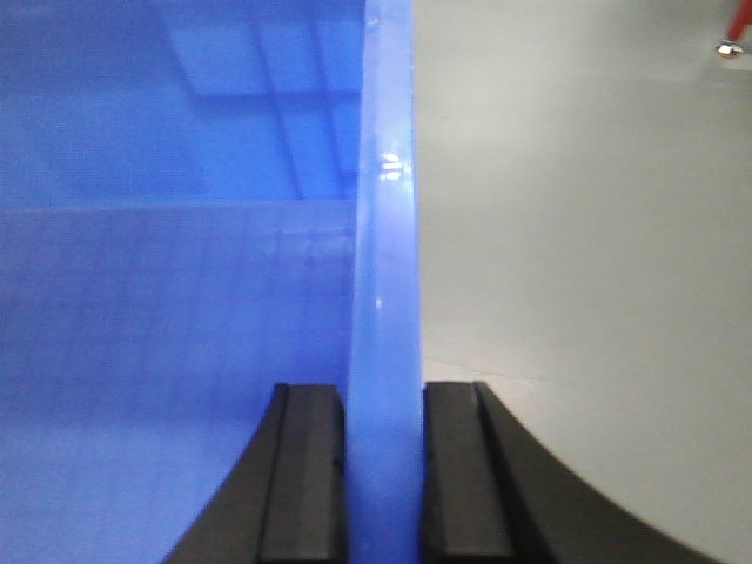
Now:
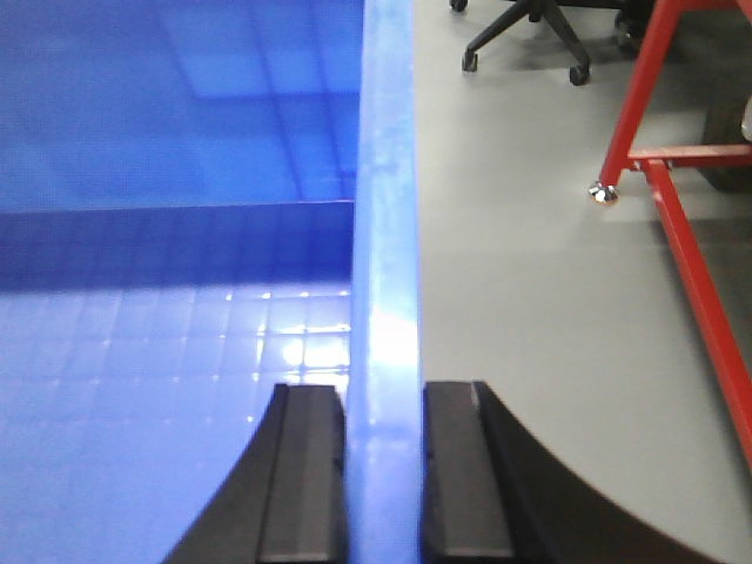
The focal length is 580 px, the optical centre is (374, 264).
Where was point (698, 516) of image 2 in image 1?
[700, 517]
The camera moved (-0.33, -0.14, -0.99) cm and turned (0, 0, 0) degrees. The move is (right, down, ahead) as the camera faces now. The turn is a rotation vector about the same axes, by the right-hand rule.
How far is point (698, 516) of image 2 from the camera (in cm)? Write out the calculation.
Same point in image 1: (700, 517)
Lens distortion: small
Corrected for the turn = (700, 517) rotated by (0, 0, 0) degrees = (700, 517)
Shift in x = 700 - 698 = 2 px, too small to triangulate
Depth by eye ≈ 112.5 cm
